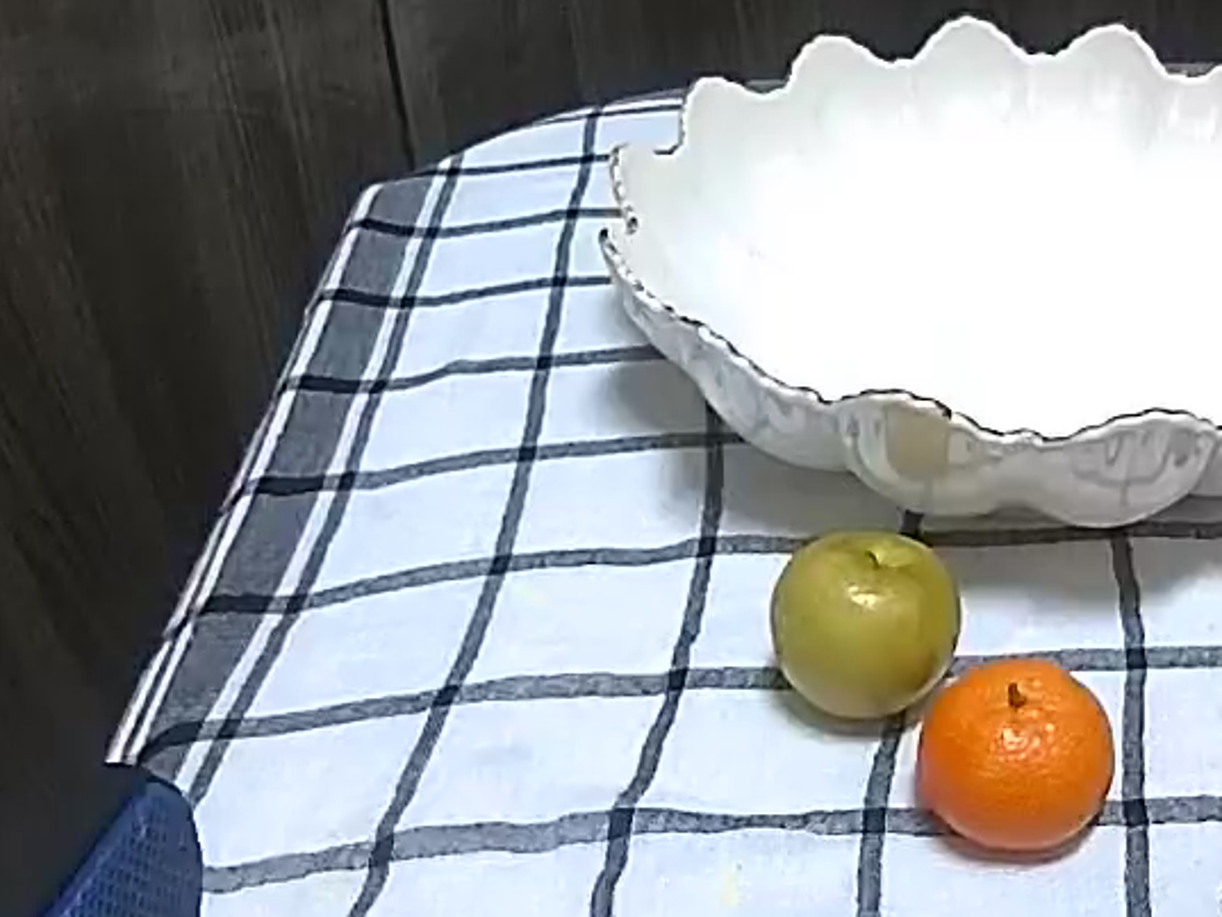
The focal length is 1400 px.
1. To spot the white scalloped bowl at (1084, 283) near the end of an edge-to-edge sweep of the photo, should the sweep begin at the right or left edge?
left
2. If the green apple were pushed directly toward the centre of the photo, which way would it move in the image, right or left?
left
3. Would turning the camera to the left make the green apple drift toward the edge of the frame?
yes
4. Would swinging the camera right bring the white scalloped bowl at (1084, 283) closer to the middle of the image?
yes
